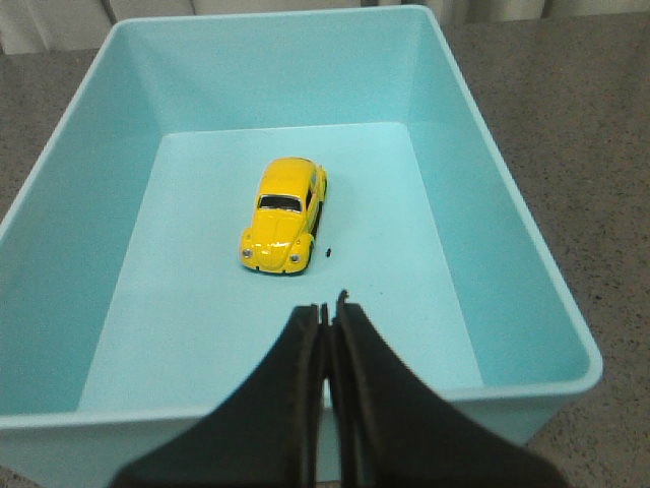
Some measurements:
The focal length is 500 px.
For this image, determine the depth of pixel 599,364. Answer in centimeters. Answer in JSON. Answer: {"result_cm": 16.9}
For my depth test, please say which of pixel 493,145 and pixel 16,402 is the farther object. Answer in JSON. Answer: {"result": "pixel 493,145"}
Judging from the image, how far is pixel 16,402 from pixel 599,364? Answer in centimeters. Answer in JSON. Answer: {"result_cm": 23.2}
How much distance separates the camera from pixel 560,306? Answer in centimeters. Answer in JSON. Answer: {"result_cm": 19.2}
Give me the depth of pixel 363,357. Answer in centimeters. Answer in JSON. Answer: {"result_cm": 9.1}
Which of these two is further from the camera: pixel 570,340, pixel 402,444? Answer in JSON. Answer: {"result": "pixel 570,340"}
Not the pixel distance, the real one: how far is pixel 402,444 from pixel 363,357? Answer in centimeters. Answer in JSON. Answer: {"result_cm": 2.9}
